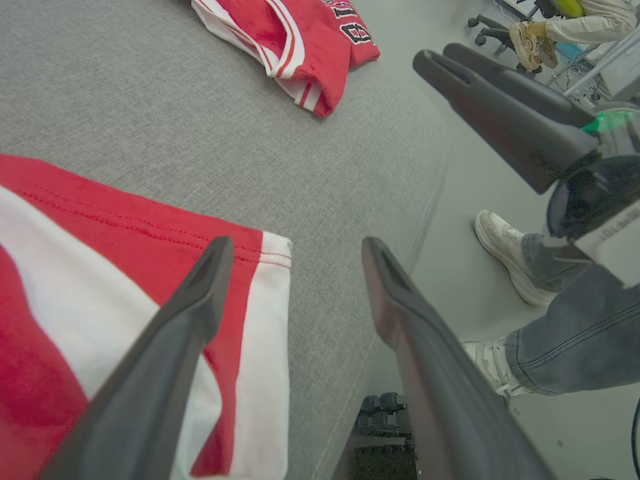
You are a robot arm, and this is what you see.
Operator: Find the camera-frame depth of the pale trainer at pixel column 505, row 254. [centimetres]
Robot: 82.2 cm
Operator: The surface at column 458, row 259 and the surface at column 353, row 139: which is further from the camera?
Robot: The surface at column 458, row 259
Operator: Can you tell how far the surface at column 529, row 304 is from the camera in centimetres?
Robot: 81.5 cm
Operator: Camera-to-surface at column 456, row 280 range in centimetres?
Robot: 76.0 cm
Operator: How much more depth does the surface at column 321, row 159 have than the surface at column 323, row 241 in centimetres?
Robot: 3.3 cm
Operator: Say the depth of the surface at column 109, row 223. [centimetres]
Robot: 13.3 cm
